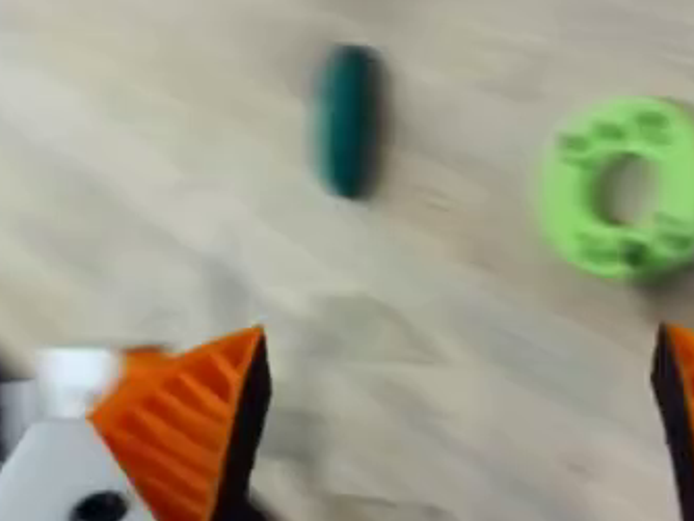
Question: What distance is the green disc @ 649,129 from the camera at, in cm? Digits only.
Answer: 35.6

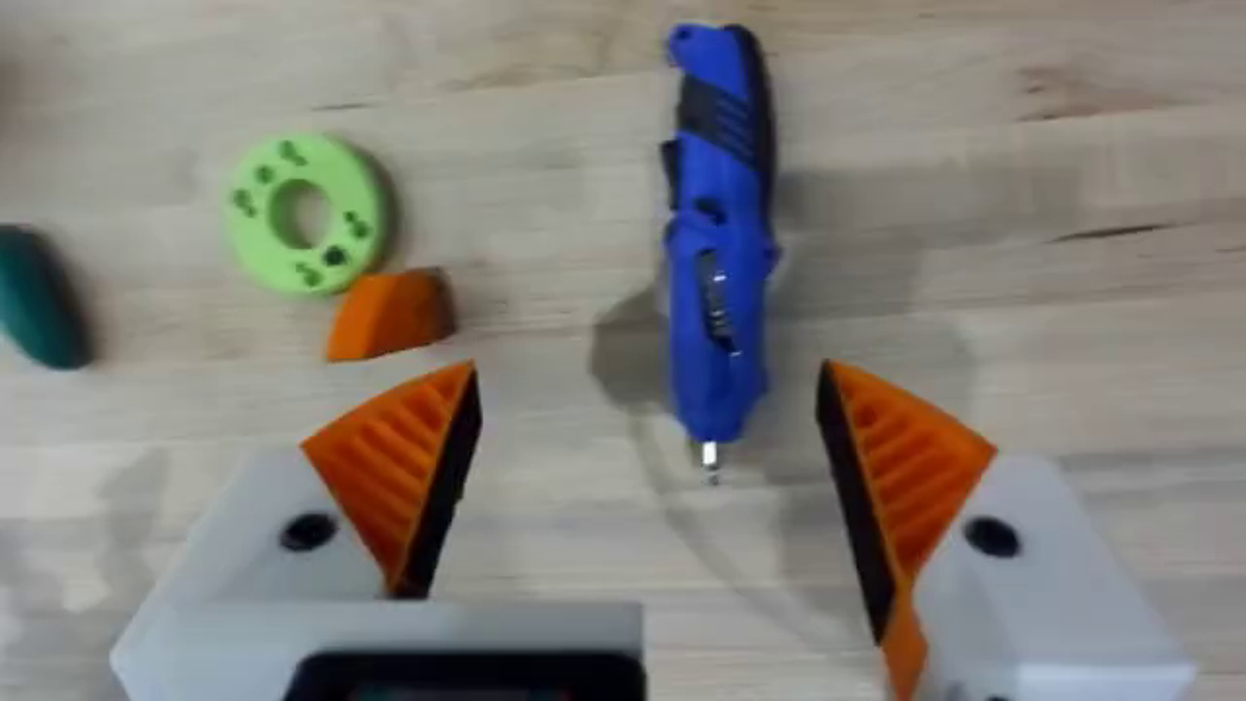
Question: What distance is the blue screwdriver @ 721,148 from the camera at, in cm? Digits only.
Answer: 33.7

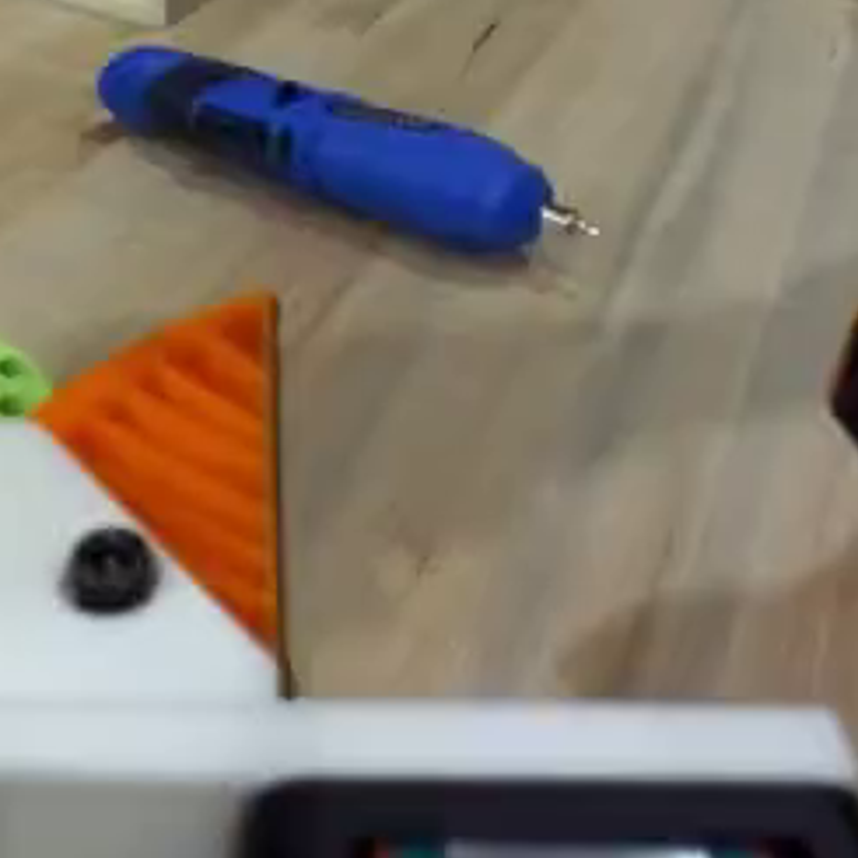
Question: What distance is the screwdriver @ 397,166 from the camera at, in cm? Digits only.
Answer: 50.0

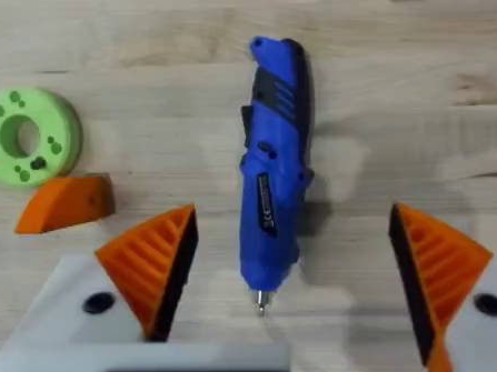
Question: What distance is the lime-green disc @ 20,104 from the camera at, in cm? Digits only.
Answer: 35.3

